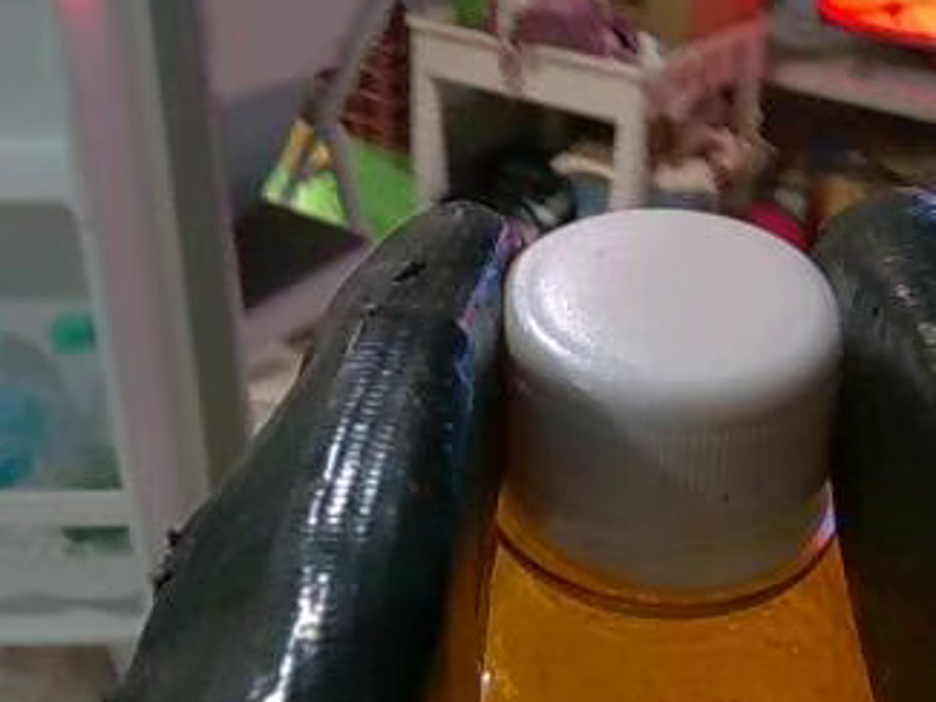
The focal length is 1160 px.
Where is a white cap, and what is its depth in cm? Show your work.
Position in the image: (672, 332)
Endpoints: (670, 596), (675, 211)
Size in the image = √((675 − 670)² + (596 − 211)²) = 385 px
Physical size ≈ 3.0 cm
Distance = focal length × physical size / size in the image = 1160 × 3.0 / 385 = 9.0 cm
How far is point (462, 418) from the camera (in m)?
0.071
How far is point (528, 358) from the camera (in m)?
0.083
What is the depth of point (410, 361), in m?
0.072
